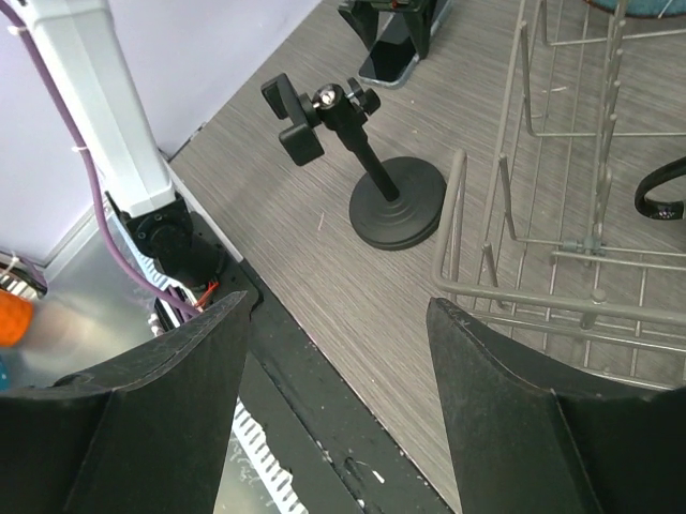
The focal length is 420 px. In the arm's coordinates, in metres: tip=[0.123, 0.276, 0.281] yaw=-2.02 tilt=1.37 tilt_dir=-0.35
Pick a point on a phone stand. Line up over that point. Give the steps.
Phone stand: at (386, 182)
Spot straight below the gripper: (471, 403)
Gap right in the image ≈ -0.047 m
Gap up in the image ≈ 0.208 m
Image right, in the arm's axes = (cos(yaw), sin(yaw)) = (cos(-2.02), sin(-2.02)) = (-0.434, -0.901)
Image up, in the arm's axes = (-sin(yaw), cos(yaw)) = (0.901, -0.434)
Move = gap right * image right + gap up * image up = -0.047 * (-0.434, -0.901) + 0.208 * (0.901, -0.434) = (0.208, -0.048) m
Target = tip + move = (0.123, 0.276) + (0.208, -0.048) = (0.331, 0.228) m
Distance to move = sqrt(0.208^2 + (-0.048)^2) = 0.213 m
Lined up to begin with (within 0.02 m)? 0.213 >= 0.02, so no
